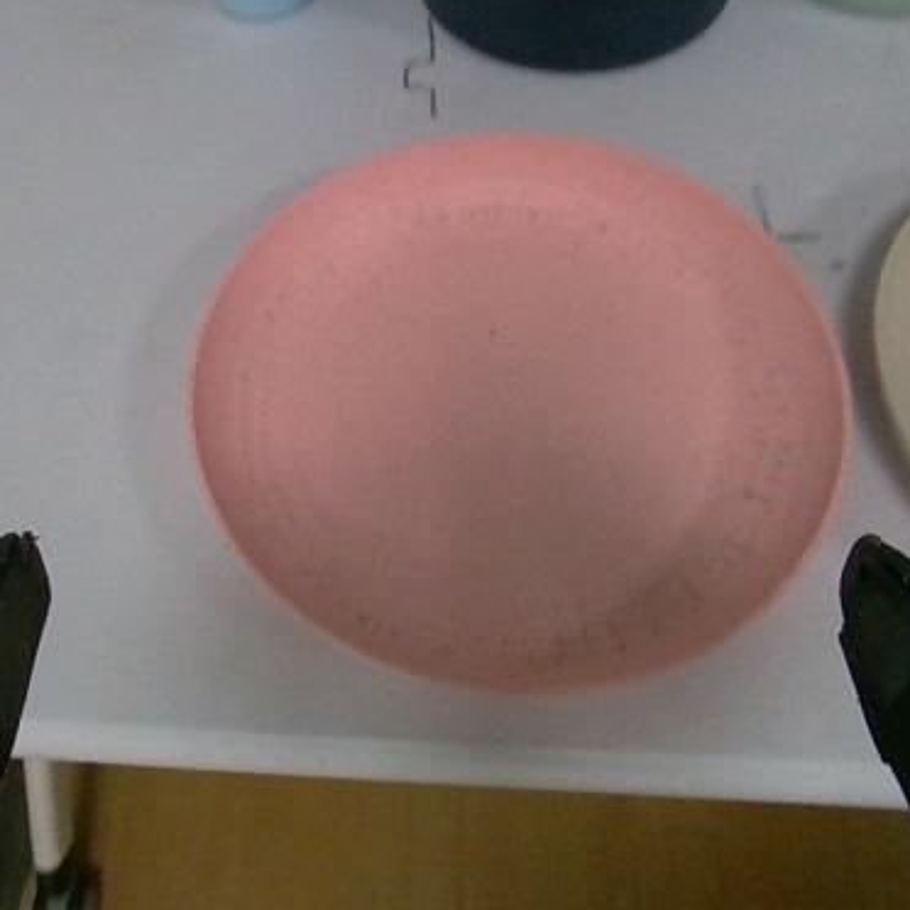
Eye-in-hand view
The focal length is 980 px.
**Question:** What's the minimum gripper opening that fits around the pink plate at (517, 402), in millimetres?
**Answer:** Maybe 224 millimetres.

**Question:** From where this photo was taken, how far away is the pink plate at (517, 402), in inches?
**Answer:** Its depth is about 14.5 inches.

